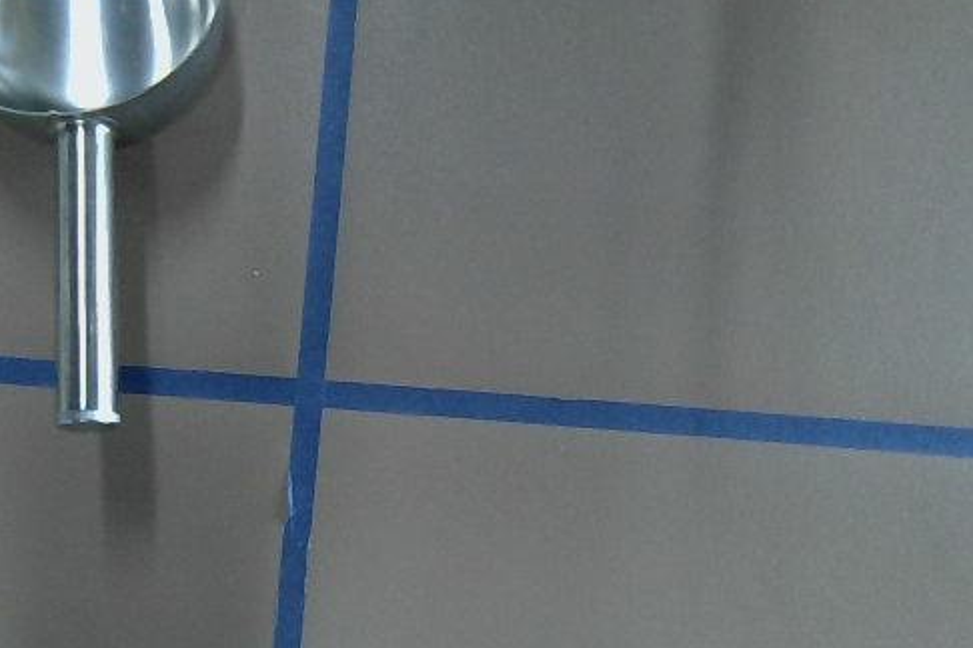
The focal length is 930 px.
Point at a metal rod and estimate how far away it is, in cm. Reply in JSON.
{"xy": [85, 143], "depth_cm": 28.6}
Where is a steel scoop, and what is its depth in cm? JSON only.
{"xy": [91, 63], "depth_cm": 30.5}
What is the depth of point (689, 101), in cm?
32.5
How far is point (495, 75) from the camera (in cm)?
32.7
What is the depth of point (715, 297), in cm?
32.4
